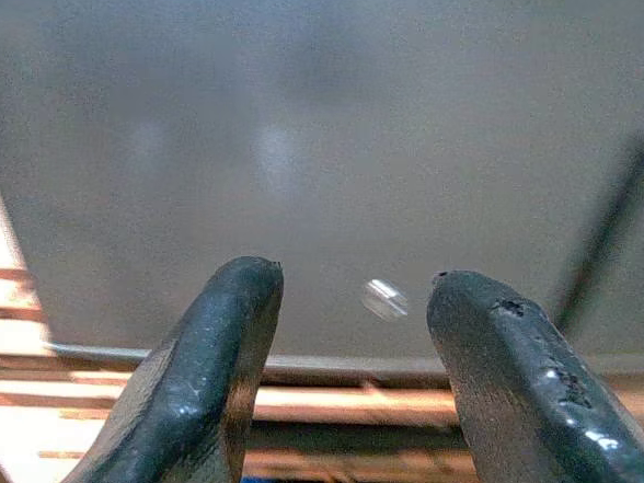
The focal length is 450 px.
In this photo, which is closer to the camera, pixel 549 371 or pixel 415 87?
pixel 549 371

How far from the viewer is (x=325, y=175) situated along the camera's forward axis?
0.719 ft

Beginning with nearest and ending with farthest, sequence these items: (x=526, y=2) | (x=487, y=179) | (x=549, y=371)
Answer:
(x=549, y=371)
(x=526, y=2)
(x=487, y=179)

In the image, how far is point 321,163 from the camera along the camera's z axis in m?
0.22

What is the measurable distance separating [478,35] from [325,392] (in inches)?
8.41

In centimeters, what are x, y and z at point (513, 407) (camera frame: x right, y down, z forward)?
(2.9, 2.5, 6.7)

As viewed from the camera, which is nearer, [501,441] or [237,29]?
[501,441]

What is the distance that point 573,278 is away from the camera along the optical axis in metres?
0.25

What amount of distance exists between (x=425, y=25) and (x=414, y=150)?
55 millimetres

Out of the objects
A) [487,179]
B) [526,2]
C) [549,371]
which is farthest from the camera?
[487,179]

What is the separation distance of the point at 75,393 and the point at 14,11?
225 mm

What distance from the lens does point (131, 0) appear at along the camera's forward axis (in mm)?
180

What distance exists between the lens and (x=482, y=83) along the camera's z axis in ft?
0.65

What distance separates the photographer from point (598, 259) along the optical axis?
9.55 inches

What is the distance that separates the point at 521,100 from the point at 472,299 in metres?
0.16

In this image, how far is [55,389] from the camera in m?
0.29

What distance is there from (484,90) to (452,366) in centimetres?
14.9

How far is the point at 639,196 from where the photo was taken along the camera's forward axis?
224 mm

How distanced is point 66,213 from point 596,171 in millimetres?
269

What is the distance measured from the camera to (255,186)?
0.728 ft

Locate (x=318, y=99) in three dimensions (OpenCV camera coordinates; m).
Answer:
(-0.002, -0.065, 0.201)

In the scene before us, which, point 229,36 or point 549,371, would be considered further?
point 229,36

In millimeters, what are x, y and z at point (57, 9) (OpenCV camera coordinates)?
(-110, -96, 182)
